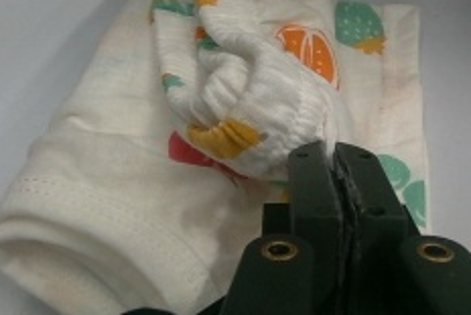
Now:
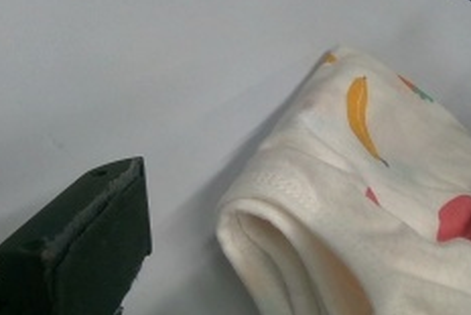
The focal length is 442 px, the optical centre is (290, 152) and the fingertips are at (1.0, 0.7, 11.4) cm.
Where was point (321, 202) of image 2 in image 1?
[92, 185]
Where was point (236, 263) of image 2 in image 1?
[39, 292]
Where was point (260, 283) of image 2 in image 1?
[72, 303]
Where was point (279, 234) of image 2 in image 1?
[53, 245]
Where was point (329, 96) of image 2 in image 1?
[122, 29]
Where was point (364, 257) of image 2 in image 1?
[151, 238]
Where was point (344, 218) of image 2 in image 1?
[125, 196]
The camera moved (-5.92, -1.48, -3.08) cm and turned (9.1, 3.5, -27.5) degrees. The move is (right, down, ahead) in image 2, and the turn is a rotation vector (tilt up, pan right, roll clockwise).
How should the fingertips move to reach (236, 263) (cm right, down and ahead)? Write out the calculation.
Same point in image 1: (39, 292)
Lens distortion: small
With the camera's turn undone = (39, 292) rotated by (-9.1, -3.5, 27.5) degrees = (-66, 225)
Parallax in x = -66 − 236 = -302 px
Pixels from centre = -66 − 290 = -356 px
Depth = (focal length × move right − pixels from centre × move ahead) ÷ parallax = (442 × (-5.92) − (-356) × (-3.08)) ÷ (-302) = (-2616.64 − 1096.48) ÷ (-302) = -3713.12 ÷ (-302) = 12.3 cm
Right of the camera = (x − centre x) × depth ÷ focal length = (236 − 290) × 12.3 ÷ 442 = -1.5 cm
Down from the camera = (y − centre y) × depth ÷ focal length = (263 − 152) × 12.3 ÷ 442 = 3.1 cm
From the fingertips = (right, down, depth) − fingertips = (-1.5, 3.1, 12.3) − (1.0, 0.7, 11.4) = (-2.5, 2.4, 0.9) cm
Between the fingers? no
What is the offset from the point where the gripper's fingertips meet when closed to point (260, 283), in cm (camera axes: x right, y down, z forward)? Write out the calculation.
Same point in image 1: (72, 303)
Lens distortion: small
With the camera's turn undone = (72, 303) rotated by (-9.1, -3.5, 27.5) degrees = (-41, 252)
Parallax in x = -41 − 260 = -301 px
Pixels from centre = -41 − 290 = -331 px
Depth = (focal length × move right − pixels from centre × move ahead) ÷ parallax = (442 × (-5.92) − (-331) × (-3.08)) ÷ (-301) = (-2616.64 − 1019.48) ÷ (-301) = -3636.12 ÷ (-301) = 12.1 cm
Right of the camera = (x − centre x) × depth ÷ focal length = (260 − 290) × 12.1 ÷ 442 = -0.8 cm
Down from the camera = (y − centre y) × depth ÷ focal length = (283 − 152) × 12.1 ÷ 442 = 3.6 cm
From the fingertips = (right, down, depth) − fingertips = (-0.8, 3.6, 12.1) − (1.0, 0.7, 11.4) = (-1.8, 2.9, 0.7) cm
Between the fingers? no
